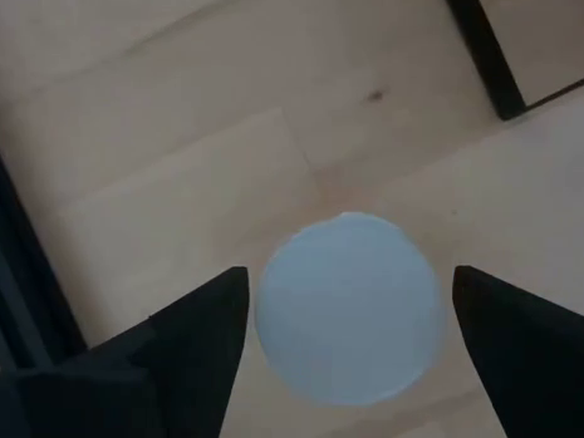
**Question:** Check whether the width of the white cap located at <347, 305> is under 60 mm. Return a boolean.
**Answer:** True

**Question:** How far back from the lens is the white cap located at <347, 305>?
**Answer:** 9.0 cm.

